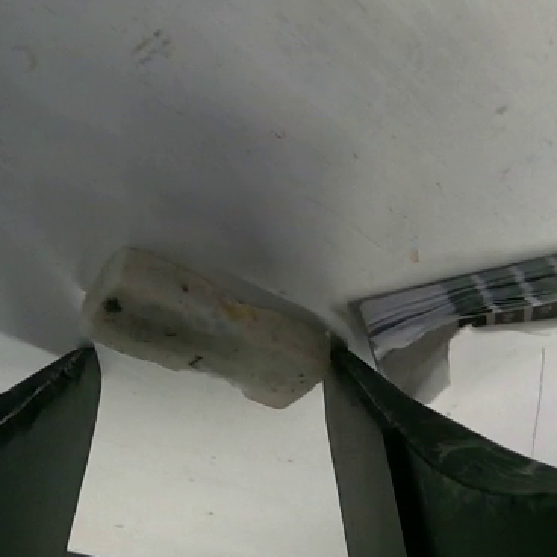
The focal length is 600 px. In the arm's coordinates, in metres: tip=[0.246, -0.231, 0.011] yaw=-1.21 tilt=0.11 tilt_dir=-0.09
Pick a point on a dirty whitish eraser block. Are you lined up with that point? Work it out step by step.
Dirty whitish eraser block: pixel (206, 326)
Spot straight below the gripper: (207, 360)
Offset right in the image ~ 0.000 m
Offset up in the image ~ 0.022 m
Image right, in the arm's axes = (cos(yaw), sin(yaw)) = (cos(-1.21), sin(-1.21)) = (0.353, -0.936)
Image up, in the arm's axes = (-sin(yaw), cos(yaw)) = (0.936, 0.353)
Move = offset right * image right + offset up * image up = 0.000 * (0.353, -0.936) + 0.022 * (0.936, 0.353) = (0.021, 0.008) m
New position = tip + move = (0.246, -0.231) + (0.021, 0.008) = (0.267, -0.223) m
Distance to move = sqrt(0.021**2 + 0.008**2) = 0.022 m
Lined up (within 0.02 m)? 0.022 >= 0.02, so no
